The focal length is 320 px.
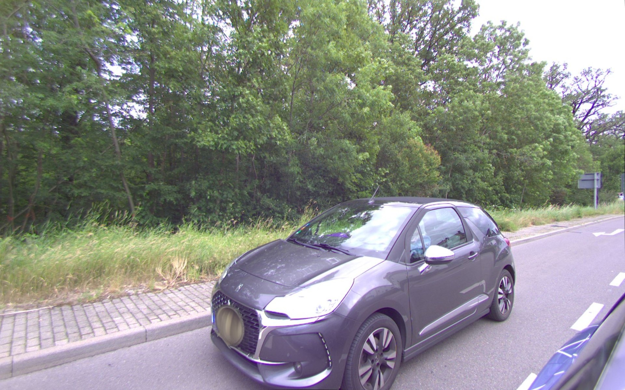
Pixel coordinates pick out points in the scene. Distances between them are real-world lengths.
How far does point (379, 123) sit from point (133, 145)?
37.5ft

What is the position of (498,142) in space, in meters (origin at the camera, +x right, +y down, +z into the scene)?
(15.25, -3.73, 25.88)

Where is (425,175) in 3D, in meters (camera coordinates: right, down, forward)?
(6.09, -0.77, 16.70)

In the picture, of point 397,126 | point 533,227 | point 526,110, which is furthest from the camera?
point 526,110

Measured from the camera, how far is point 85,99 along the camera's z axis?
879 cm

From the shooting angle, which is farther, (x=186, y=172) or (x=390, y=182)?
(x=390, y=182)

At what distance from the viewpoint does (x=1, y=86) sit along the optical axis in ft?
27.1

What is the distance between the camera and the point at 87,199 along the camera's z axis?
1266 centimetres

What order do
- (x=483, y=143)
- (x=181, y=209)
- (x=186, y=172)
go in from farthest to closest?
1. (x=483, y=143)
2. (x=181, y=209)
3. (x=186, y=172)

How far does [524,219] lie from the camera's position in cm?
1536

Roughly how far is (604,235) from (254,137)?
45.6 ft

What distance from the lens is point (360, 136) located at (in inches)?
550

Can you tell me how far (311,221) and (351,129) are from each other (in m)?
14.0

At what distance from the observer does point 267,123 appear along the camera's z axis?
11255 mm

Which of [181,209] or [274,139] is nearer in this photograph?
[274,139]

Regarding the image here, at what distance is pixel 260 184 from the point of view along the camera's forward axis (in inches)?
556

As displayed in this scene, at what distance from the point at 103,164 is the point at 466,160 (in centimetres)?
1976

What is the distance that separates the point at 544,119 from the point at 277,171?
21.3m

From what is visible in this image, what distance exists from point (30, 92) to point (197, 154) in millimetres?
5052

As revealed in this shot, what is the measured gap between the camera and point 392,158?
57.1 ft

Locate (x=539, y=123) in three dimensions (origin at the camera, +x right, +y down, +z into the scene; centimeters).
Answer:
(1647, -463, 2303)

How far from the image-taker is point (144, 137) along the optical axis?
10.6 m

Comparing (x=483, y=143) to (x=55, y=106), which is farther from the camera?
(x=483, y=143)
